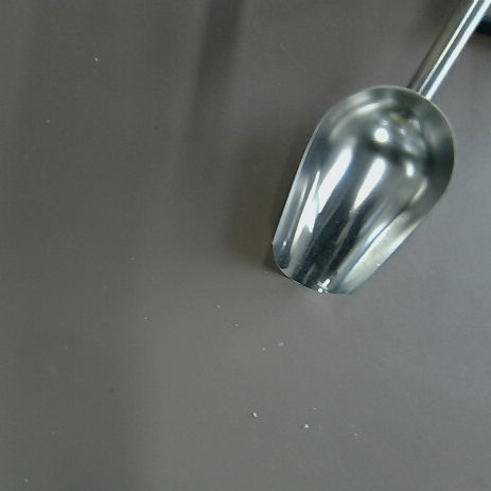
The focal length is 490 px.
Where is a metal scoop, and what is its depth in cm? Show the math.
Pixel: (376, 164)
Edge pixels: (330, 109), (451, 169)
Apparent size = sqrt((451 - 330)**2 + (169 - 109)**2) = 135 px
Physical size ~ 9.2 cm
Distance from the camera = focal length * physical size / apparent size = 490 * 9.2 / 135 = 33.4 cm
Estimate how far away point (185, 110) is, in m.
0.36
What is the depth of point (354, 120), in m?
0.33
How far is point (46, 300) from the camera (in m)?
0.35
